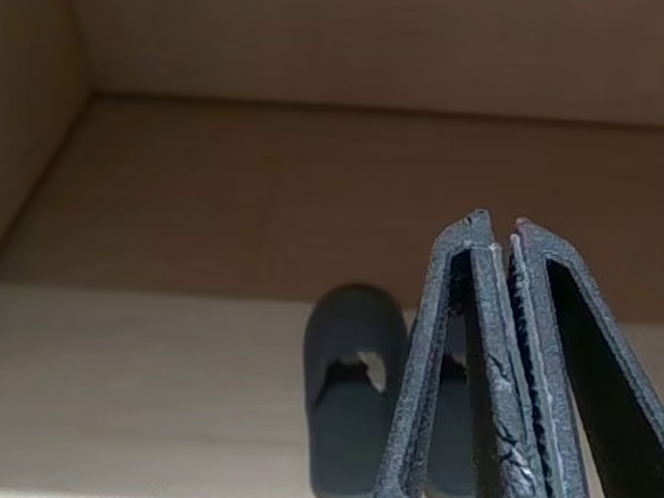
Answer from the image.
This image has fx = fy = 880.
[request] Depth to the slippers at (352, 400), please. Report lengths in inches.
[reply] 34.8 in
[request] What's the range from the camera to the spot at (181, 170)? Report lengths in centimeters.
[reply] 118.8 cm
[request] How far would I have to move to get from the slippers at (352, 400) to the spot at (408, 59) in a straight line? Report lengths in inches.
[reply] 21.1 in
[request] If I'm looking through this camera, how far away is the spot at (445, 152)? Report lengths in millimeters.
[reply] 1196 mm
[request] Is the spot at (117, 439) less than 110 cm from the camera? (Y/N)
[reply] Y
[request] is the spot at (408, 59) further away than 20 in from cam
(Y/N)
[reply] Y
